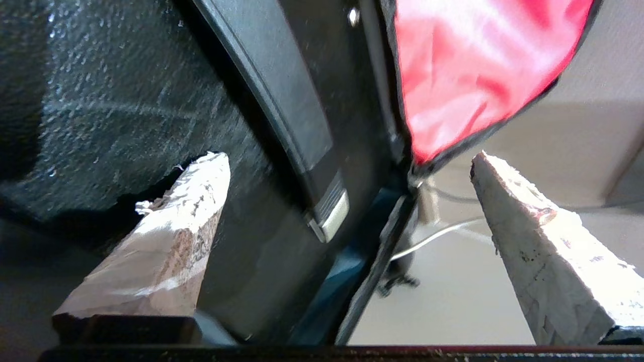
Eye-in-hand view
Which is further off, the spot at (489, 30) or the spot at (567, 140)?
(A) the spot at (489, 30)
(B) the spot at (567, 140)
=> B
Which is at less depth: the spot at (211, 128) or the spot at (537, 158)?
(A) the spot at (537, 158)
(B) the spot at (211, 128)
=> B
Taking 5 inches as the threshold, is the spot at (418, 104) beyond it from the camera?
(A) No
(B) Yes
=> B
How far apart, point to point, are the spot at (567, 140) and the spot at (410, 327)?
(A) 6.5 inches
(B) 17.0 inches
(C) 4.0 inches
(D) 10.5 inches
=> B
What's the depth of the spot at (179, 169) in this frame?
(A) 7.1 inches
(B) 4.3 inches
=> B
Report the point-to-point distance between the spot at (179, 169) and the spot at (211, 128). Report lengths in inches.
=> 0.7 inches.
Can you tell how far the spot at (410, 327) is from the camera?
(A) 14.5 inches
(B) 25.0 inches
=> B
